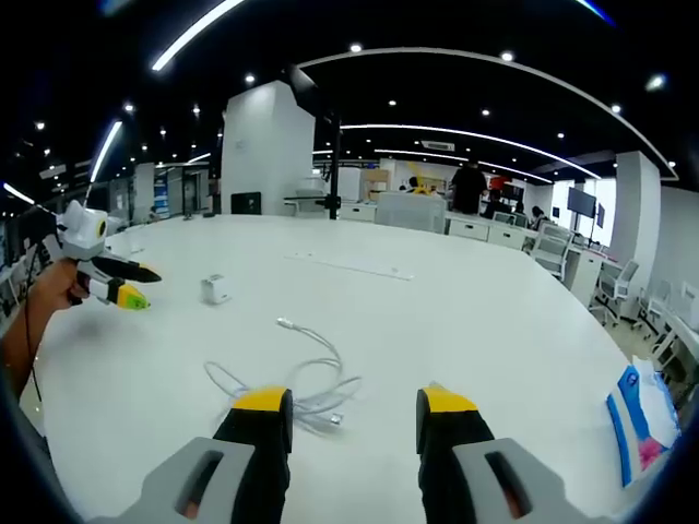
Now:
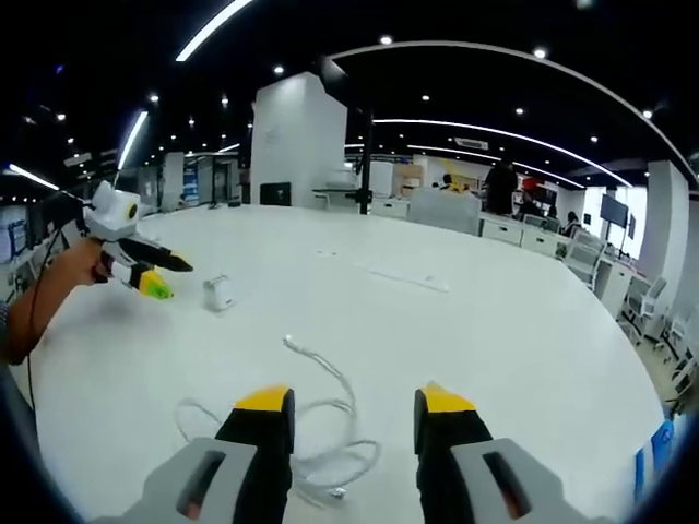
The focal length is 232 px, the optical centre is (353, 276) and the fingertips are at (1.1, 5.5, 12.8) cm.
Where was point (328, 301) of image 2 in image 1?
[309, 292]
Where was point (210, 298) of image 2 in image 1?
[207, 294]
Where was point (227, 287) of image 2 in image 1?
[221, 284]
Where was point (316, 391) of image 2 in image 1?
[307, 354]
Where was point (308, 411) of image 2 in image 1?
[303, 367]
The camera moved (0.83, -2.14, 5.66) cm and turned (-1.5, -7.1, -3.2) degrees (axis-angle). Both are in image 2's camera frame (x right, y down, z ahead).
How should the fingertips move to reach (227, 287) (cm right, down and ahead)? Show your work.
In image 1: (221, 284)
Lens distortion: too large to triangulate
Depth ≈ 26.1 cm
Right of the camera ≈ -15.8 cm
Down from the camera ≈ 1.4 cm
Offset = (right, down, depth) - fingertips = (-15.8, 1.4, 26.1) - (1.1, 5.5, 12.8) = (-16.9, -4.1, 13.3) cm
If I closed now, would that point be between the fingertips? no
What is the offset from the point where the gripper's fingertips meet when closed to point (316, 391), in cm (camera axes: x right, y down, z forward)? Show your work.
In image 1: (307, 354)
Lens distortion: too large to triangulate
Depth ≈ 16.6 cm
Right of the camera ≈ -2.9 cm
Down from the camera ≈ 9.1 cm
Offset = (right, down, depth) - fingertips = (-2.9, 9.1, 16.6) - (1.1, 5.5, 12.8) = (-4.0, 3.6, 3.8) cm
If I closed now, would that point be between the fingertips? no
